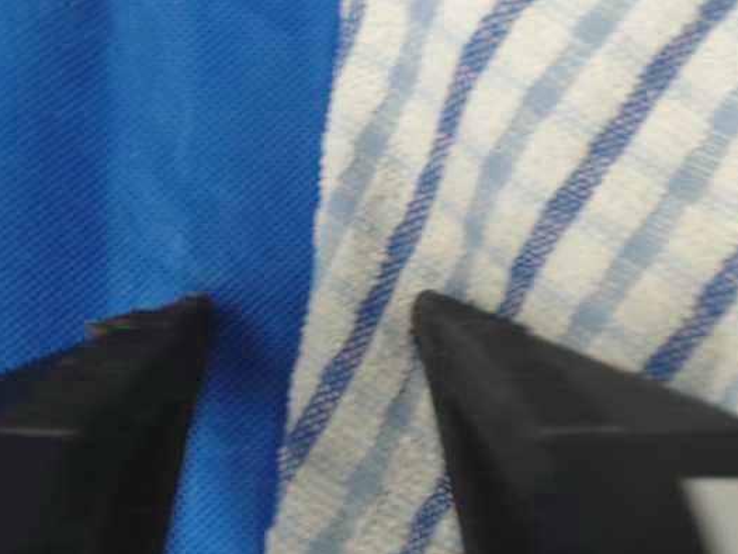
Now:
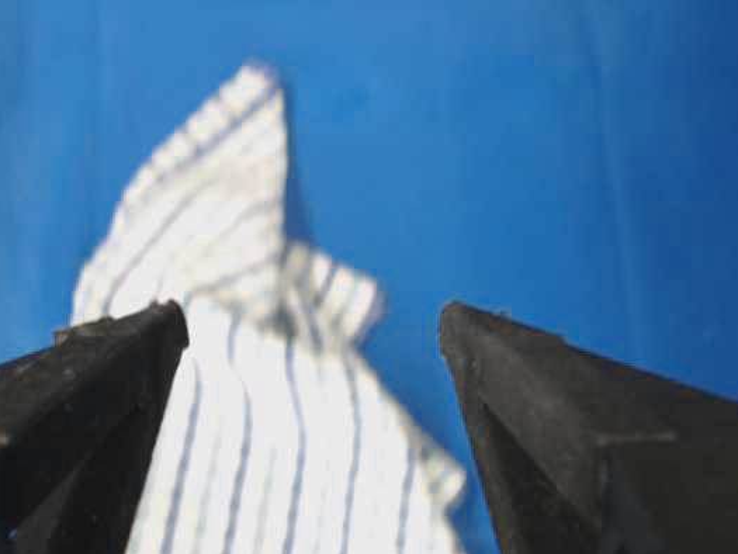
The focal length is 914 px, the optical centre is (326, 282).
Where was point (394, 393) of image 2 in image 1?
out of view
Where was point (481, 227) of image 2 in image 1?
out of view
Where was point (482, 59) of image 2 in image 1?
out of view
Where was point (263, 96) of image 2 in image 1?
out of view
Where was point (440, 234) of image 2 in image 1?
out of view
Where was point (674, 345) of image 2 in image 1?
out of view
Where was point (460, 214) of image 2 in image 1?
out of view
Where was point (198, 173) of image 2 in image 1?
out of view
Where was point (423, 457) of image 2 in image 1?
out of view
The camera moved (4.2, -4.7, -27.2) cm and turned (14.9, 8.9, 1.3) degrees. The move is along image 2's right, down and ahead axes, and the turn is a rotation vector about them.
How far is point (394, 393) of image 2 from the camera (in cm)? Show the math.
In image 1: out of view, so can't triangulate
Depth ≈ 45.4 cm
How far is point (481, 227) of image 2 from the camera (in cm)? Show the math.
In image 1: out of view, so can't triangulate
Depth ≈ 49.1 cm
